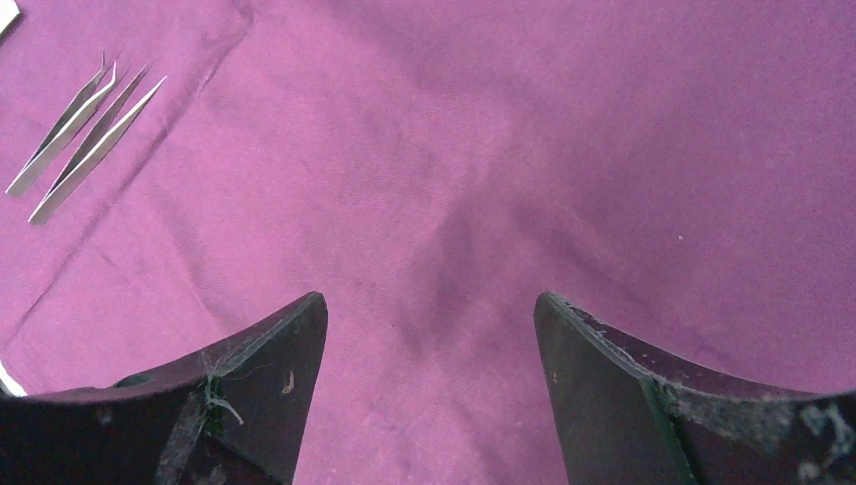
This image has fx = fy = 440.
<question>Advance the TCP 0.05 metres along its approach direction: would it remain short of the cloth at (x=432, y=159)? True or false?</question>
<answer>True.</answer>
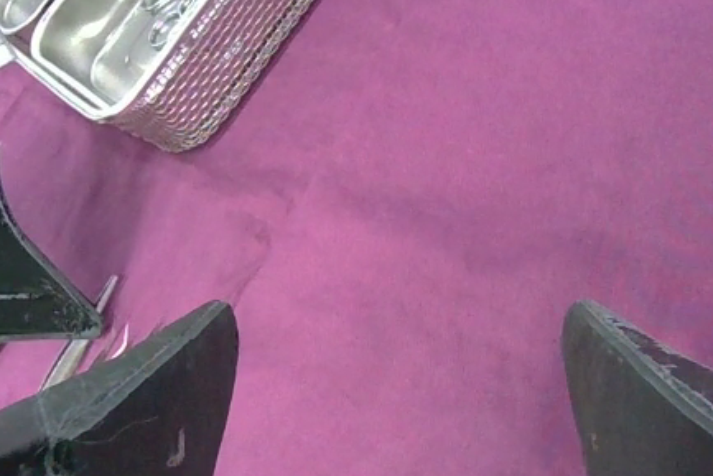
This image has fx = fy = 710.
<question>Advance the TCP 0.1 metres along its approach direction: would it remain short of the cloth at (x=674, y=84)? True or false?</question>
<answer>True.</answer>
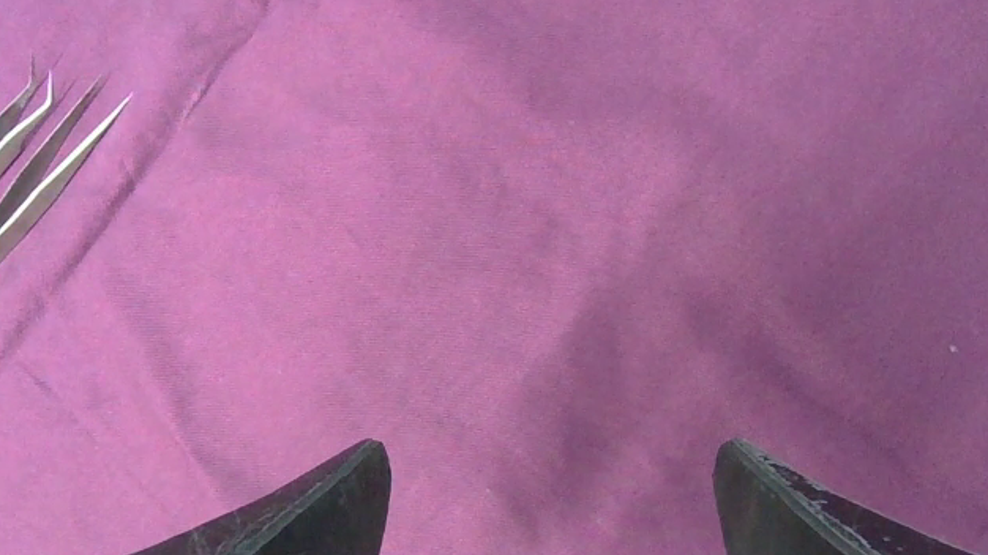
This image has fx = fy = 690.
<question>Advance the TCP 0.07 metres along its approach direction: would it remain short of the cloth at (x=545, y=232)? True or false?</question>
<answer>True.</answer>
